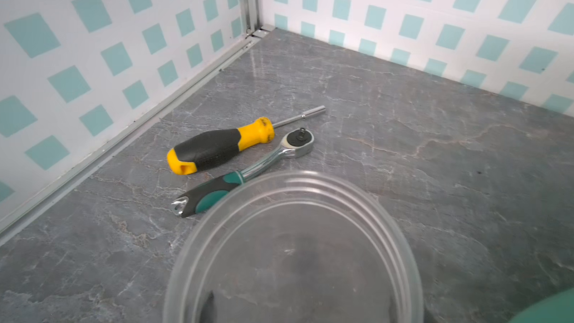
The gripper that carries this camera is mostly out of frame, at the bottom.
Question: Forward distance along the gripper's axis, fingertips to the yellow-handled screwdriver located at x=220, y=145?
Answer: 156 mm

Question: How far must the arm move sideways so the gripper is aligned with the yellow-handled screwdriver located at x=220, y=145?
Answer: Left: 76 mm

